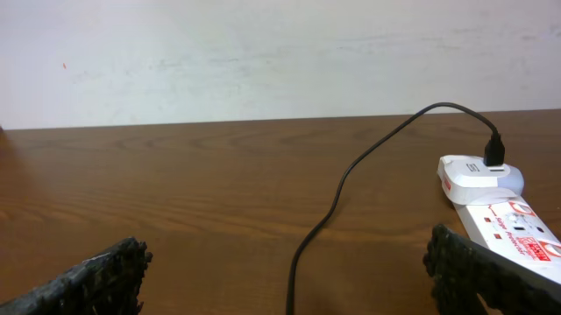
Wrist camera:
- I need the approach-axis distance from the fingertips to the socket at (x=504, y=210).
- 170 mm
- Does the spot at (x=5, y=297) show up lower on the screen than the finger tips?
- Yes
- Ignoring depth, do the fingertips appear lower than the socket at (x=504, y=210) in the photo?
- Yes
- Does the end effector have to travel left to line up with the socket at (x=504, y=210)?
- No
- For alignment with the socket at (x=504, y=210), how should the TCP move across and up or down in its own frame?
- Right: 232 mm / down: 100 mm
